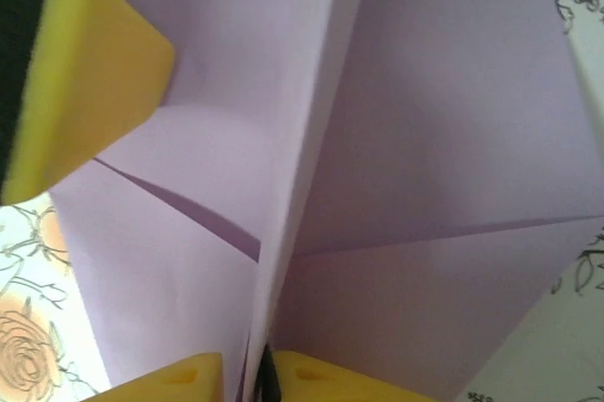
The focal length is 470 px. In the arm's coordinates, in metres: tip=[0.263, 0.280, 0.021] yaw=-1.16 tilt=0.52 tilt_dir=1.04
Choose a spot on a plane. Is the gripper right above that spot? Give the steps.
Plane: pixel (427, 124)
Where the gripper would land: (247, 370)
Gap right in the image ≈ 0.034 m
Gap up in the image ≈ 0.048 m
Image right, in the arm's axes = (cos(yaw), sin(yaw)) = (cos(-1.16), sin(-1.16)) = (0.399, -0.917)
Image up, in the arm's axes = (-sin(yaw), cos(yaw)) = (0.917, 0.399)
Move = gap right * image right + gap up * image up = 0.034 * (0.399, -0.917) + 0.048 * (0.917, 0.399) = (0.058, -0.012) m
Goal = tip + move = (0.263, 0.280) + (0.058, -0.012) = (0.321, 0.268) m
Length of the move = sqrt(0.058^2 + (-0.012)^2) = 0.059 m
Lined up (within 0.02 m)? 0.059 >= 0.02, so no
